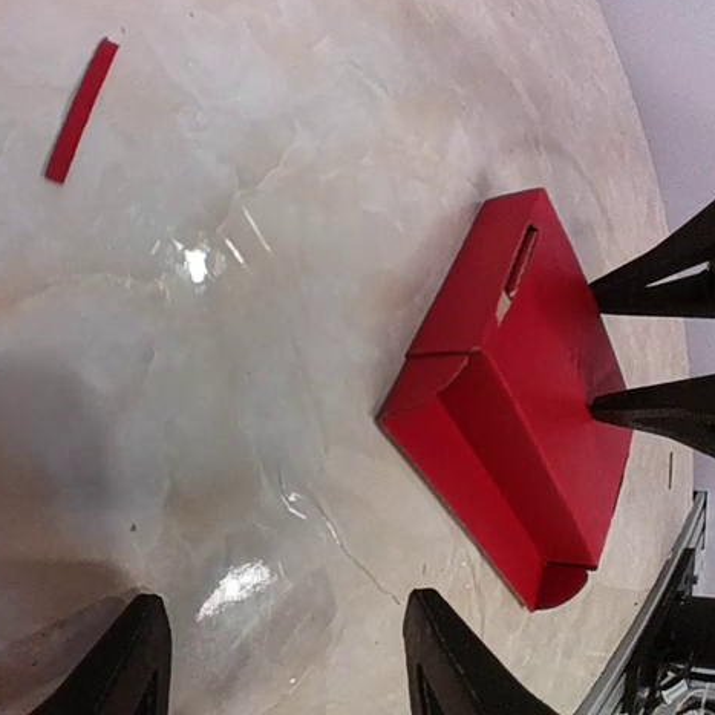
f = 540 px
(1) From the camera's perspective, if the gripper moves sideways to knock the thin red card strip aside, is the gripper side closest to the thin red card strip its right or left?
Solution: Left.
(2) If the photo were mistakenly rotated 180 degrees and then flipped top-to-bottom, which side of centre would the thin red card strip be on, left or right?
Solution: Right.
